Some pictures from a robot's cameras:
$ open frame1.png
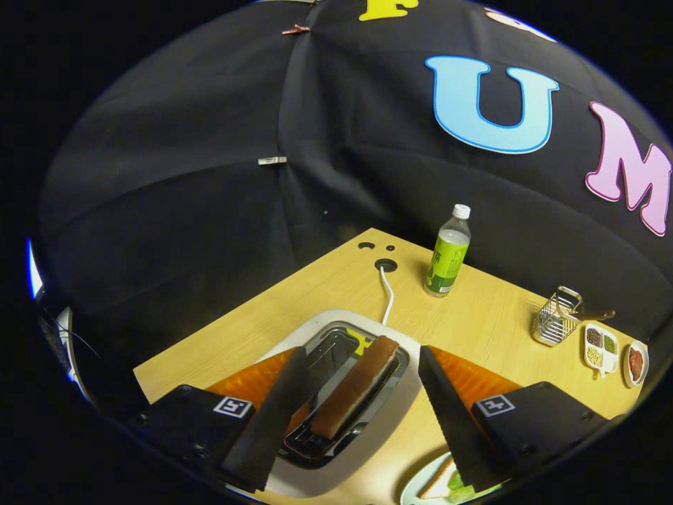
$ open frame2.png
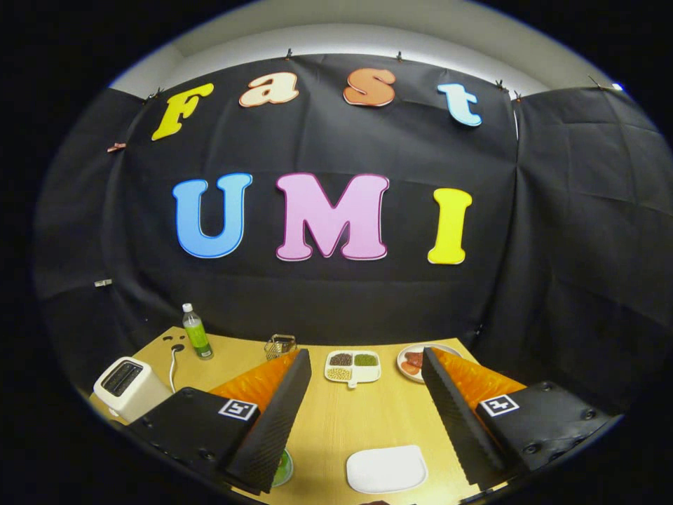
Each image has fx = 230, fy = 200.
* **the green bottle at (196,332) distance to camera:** 559mm
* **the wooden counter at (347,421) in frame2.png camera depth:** 372mm
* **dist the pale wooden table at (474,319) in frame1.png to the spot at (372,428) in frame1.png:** 361mm
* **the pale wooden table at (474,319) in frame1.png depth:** 370mm
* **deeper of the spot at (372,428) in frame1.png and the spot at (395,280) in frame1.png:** the spot at (395,280) in frame1.png
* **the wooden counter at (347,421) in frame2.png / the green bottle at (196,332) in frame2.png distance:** 501mm
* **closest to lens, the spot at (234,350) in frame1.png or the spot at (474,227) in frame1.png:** the spot at (234,350) in frame1.png
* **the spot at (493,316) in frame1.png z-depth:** 370mm
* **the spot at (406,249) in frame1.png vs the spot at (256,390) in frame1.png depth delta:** 519mm
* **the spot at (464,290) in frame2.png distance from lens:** 763mm
